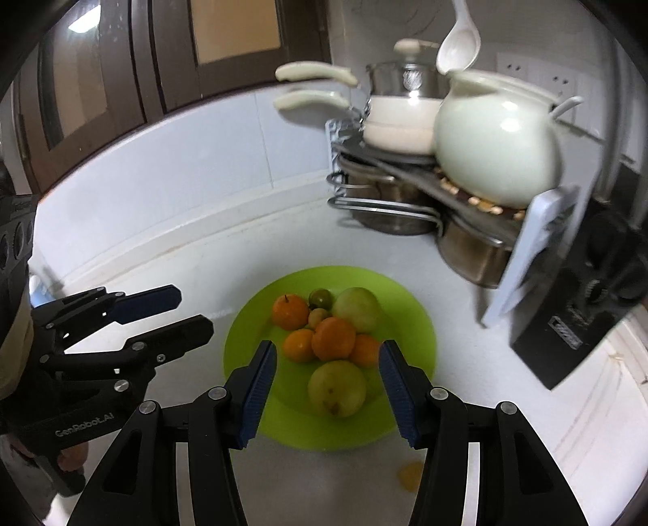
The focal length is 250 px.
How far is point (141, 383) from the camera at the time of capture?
0.080 meters

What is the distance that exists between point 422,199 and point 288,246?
22.3cm

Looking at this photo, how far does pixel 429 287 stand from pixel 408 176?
0.472 ft

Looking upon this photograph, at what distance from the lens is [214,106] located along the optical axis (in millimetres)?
324

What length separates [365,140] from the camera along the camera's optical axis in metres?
0.353

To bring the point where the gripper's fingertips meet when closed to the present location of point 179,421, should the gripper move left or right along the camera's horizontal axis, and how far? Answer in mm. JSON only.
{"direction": "left", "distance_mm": 50}

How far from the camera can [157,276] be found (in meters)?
0.382

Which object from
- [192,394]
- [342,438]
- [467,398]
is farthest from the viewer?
[192,394]

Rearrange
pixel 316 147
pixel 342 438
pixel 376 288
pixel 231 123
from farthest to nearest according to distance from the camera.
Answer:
pixel 316 147
pixel 231 123
pixel 376 288
pixel 342 438

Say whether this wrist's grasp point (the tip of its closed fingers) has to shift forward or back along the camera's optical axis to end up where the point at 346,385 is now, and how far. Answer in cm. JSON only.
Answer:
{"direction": "forward", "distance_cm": 4.8}

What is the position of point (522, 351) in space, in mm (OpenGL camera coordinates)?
(217, -82, -207)

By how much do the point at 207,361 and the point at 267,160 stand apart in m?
0.368

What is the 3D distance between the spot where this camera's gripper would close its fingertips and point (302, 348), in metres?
0.105

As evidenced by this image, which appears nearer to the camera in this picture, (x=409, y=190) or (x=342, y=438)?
(x=342, y=438)

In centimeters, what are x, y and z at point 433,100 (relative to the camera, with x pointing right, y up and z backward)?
(14.4, 24.1, -25.2)

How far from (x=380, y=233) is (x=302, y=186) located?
0.192 meters

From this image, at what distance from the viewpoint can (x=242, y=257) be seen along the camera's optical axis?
39.2 centimetres

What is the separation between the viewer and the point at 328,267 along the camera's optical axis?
323mm

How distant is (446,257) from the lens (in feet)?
1.078

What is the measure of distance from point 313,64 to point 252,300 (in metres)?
0.359

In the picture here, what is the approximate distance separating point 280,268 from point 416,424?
320 mm

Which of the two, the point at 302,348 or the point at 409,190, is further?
the point at 409,190

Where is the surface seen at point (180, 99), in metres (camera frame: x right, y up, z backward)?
(-0.283, 0.343, -0.326)

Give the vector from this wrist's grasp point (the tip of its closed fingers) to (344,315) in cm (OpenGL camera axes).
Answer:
(1.6, 0.0, -10.9)

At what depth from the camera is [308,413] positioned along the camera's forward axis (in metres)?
0.199

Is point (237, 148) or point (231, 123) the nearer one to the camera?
point (231, 123)

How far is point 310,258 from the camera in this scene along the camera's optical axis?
1.222 ft
